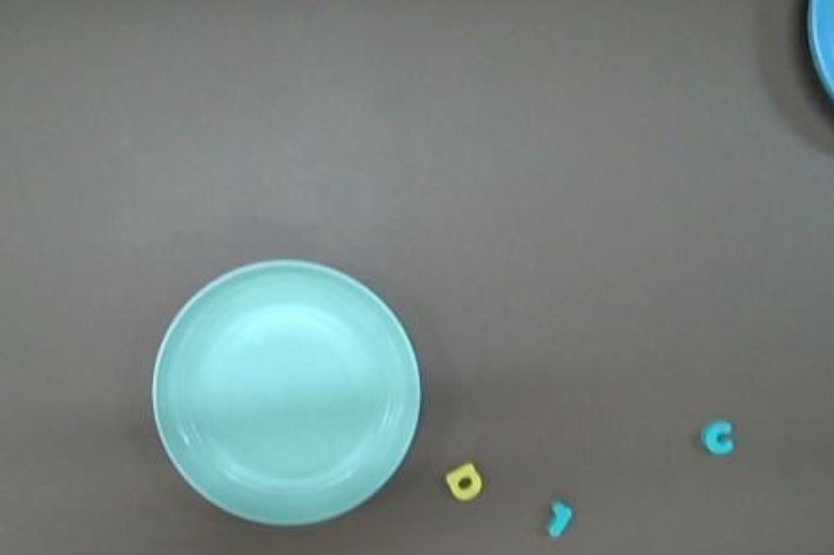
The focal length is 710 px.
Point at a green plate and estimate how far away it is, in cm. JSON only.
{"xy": [285, 371], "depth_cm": 54.2}
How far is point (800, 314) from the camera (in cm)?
54.4
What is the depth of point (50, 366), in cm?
54.4
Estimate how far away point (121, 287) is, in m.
0.54
